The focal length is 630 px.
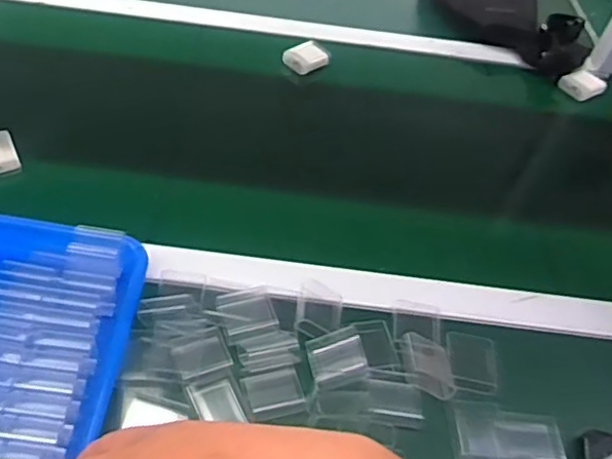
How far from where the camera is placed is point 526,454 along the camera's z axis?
533 millimetres

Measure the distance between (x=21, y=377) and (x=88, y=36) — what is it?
49.7cm

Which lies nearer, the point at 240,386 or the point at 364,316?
the point at 240,386

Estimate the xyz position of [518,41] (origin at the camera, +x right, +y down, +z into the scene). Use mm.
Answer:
(297, -268, 903)

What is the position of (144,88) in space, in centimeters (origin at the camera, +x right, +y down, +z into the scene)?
(-21.0, -18.2, 78.2)

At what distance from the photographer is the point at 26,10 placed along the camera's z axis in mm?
805

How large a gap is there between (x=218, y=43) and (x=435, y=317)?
0.47m

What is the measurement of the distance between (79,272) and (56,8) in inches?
18.96

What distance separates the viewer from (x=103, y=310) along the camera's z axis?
1.706ft

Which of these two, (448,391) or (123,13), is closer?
(448,391)

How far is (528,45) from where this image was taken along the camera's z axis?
91.6cm

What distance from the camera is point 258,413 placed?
0.51 m

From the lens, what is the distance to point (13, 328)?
1.565 ft

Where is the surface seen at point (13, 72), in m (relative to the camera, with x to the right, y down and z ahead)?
(-0.360, -0.193, 0.725)

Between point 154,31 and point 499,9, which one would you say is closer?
point 154,31

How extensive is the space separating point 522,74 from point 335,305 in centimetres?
51.8

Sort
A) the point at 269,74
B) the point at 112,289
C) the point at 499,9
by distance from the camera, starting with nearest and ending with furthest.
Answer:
the point at 112,289, the point at 269,74, the point at 499,9

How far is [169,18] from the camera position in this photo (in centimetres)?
87.1

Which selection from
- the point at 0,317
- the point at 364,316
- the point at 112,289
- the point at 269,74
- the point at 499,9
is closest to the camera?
the point at 0,317

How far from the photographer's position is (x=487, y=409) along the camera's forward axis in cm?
54.3

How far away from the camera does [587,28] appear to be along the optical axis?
1018 mm

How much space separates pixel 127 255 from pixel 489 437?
0.34 m

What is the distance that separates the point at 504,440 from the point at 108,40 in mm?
644
